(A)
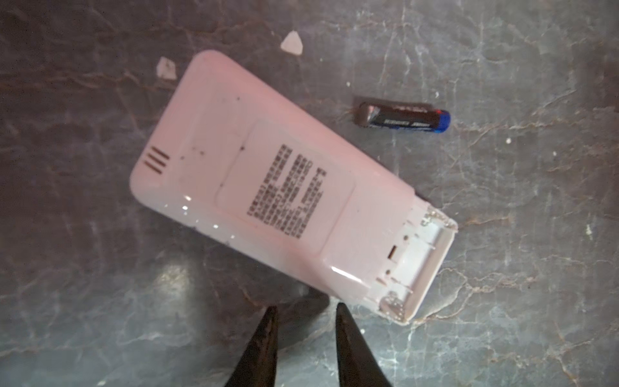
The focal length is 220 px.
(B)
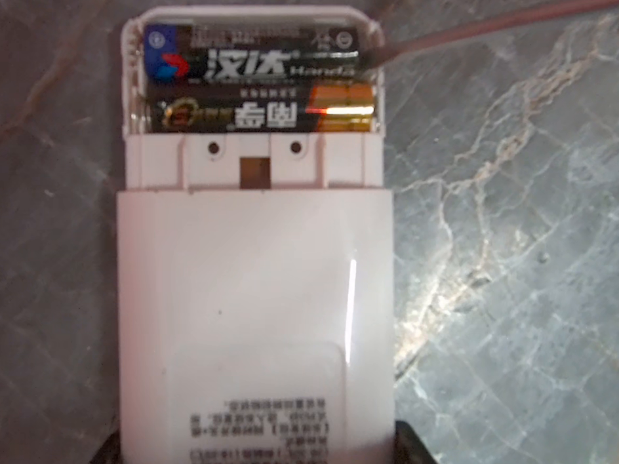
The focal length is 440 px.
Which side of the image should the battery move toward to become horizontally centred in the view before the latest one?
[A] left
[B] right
A
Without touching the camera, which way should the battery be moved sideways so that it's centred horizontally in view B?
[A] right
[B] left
A
